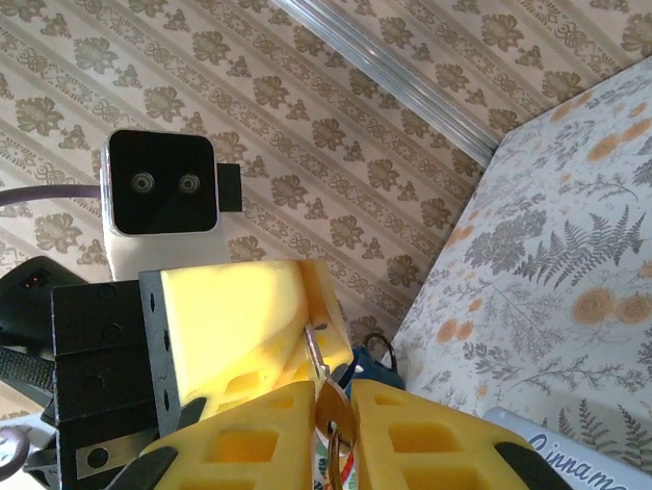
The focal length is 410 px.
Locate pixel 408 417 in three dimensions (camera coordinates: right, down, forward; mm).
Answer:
(15, 31, 72)

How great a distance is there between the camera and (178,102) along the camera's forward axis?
73.1 cm

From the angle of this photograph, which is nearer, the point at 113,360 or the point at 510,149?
the point at 113,360

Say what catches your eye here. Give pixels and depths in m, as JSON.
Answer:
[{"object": "tin", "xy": [592, 456], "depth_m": 0.218}, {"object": "key", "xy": [333, 412], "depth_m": 0.083}]

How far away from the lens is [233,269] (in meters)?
0.097

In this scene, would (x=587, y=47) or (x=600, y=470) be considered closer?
(x=600, y=470)

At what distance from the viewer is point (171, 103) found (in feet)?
2.389

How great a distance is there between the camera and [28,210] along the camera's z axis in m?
0.661

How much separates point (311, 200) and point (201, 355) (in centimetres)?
69.0

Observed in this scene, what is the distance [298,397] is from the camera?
0.080 metres

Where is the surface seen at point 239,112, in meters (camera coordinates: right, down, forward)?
(-0.161, -0.246, 0.757)

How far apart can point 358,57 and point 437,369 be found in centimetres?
61.4

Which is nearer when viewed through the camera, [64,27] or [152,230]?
[152,230]

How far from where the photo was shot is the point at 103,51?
2.333ft

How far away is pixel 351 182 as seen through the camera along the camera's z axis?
0.798 metres

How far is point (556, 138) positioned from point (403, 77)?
0.333 metres

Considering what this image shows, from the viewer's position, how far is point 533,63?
25.56 inches

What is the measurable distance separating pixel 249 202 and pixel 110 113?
0.280m
